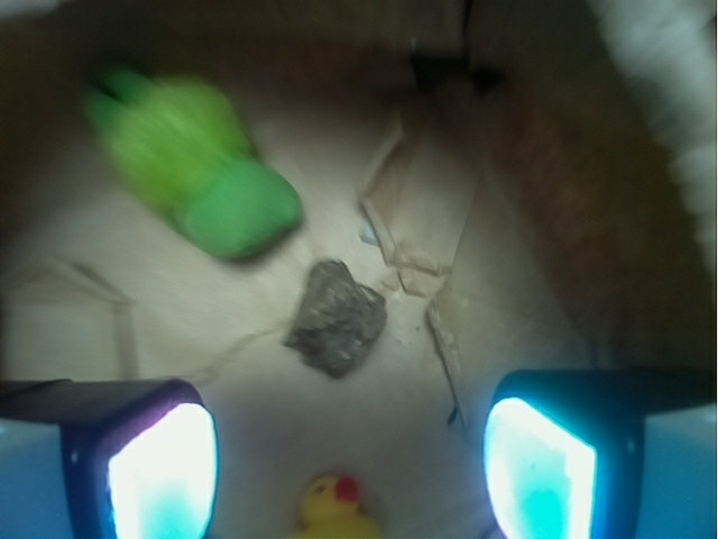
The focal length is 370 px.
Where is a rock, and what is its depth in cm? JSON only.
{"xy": [334, 318], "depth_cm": 12.9}
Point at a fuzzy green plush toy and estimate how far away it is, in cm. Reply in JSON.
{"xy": [196, 168], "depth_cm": 10.9}
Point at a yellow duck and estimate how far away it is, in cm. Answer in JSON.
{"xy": [333, 509], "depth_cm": 12.0}
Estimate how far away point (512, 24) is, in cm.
7.8
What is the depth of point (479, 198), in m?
0.147
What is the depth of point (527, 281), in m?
0.145
